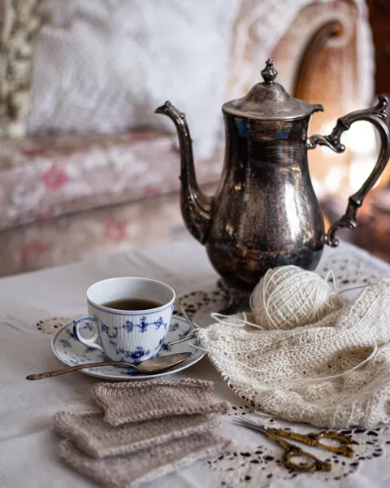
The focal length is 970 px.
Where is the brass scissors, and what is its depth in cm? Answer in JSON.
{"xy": [305, 440], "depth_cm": 79.5}
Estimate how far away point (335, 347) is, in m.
0.895
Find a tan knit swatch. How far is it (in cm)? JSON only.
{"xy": [127, 433], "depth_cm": 77.8}
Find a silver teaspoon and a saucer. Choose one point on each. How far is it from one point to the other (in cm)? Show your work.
Silver teaspoon: pixel (141, 367), depth ≈ 88.2 cm
Saucer: pixel (118, 372), depth ≈ 88.0 cm
Offset in the image plane ≈ 2.2 cm
Depth offset = 88.2 - 88.0 = 0.2 cm
Total distance = sqrt(offset in the image plane^2 + depth offset^2) = sqrt(2.2^2 + 0.2^2) = 2.2 cm
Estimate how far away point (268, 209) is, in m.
0.987
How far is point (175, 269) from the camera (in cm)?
115.5
